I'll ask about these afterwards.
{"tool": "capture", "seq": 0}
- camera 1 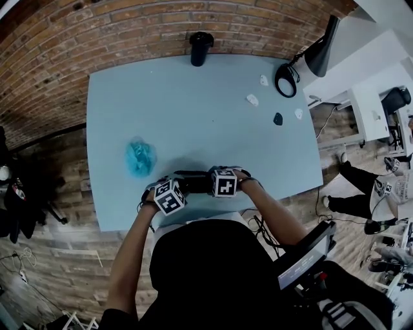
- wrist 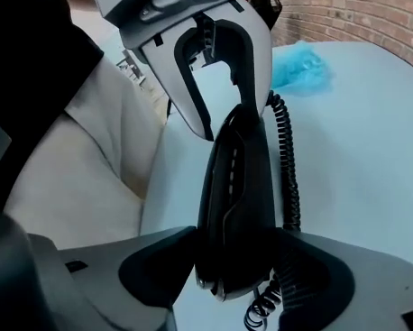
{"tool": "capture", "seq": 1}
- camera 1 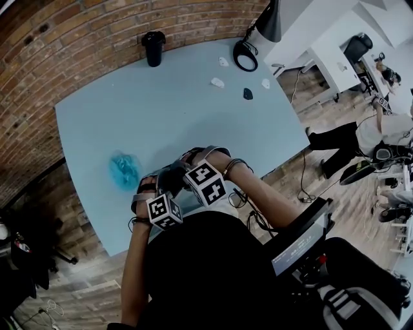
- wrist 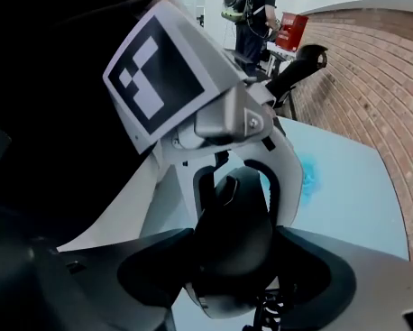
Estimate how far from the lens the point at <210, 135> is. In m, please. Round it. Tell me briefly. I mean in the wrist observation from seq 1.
Depth: 0.09 m.
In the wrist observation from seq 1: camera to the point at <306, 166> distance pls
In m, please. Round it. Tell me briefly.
0.25 m from the camera.
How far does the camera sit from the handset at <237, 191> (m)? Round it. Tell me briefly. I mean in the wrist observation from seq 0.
The depth is 0.10 m.
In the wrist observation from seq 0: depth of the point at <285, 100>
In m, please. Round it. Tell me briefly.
Roughly 0.19 m.
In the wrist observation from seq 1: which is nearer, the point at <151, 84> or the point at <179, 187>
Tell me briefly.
The nearer one is the point at <151, 84>.
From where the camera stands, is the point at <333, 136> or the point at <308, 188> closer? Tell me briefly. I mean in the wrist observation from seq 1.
The point at <308, 188> is closer.
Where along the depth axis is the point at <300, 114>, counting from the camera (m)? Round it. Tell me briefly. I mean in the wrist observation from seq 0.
It's roughly 0.16 m from the lens.
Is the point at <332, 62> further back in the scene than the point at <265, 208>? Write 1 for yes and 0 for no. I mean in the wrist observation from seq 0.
1
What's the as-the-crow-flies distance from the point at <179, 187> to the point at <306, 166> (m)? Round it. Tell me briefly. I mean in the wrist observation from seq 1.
My estimate is 0.29 m.
